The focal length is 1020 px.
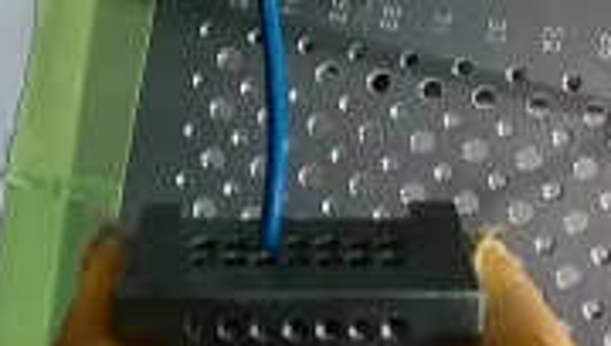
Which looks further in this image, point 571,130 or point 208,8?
point 208,8

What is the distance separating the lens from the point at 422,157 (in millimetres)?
386

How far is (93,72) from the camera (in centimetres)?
41.1

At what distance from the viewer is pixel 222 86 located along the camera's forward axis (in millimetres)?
401

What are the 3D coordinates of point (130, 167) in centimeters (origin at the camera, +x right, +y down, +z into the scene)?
(-7.0, -0.2, 40.8)

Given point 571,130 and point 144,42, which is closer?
point 571,130

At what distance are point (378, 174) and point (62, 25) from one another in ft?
0.47

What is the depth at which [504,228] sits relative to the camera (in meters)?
0.38

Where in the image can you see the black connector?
[297, 269]

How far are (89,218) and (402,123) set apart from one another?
132 millimetres

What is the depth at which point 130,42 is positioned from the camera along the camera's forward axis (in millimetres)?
407

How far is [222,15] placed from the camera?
0.40 metres

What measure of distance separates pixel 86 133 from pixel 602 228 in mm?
203

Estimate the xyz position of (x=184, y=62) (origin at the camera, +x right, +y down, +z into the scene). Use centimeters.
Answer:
(-4.8, -4.4, 40.3)

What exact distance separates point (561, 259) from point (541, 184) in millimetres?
28

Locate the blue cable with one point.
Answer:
[269,8]

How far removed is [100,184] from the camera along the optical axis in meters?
0.41

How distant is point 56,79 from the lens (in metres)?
0.41
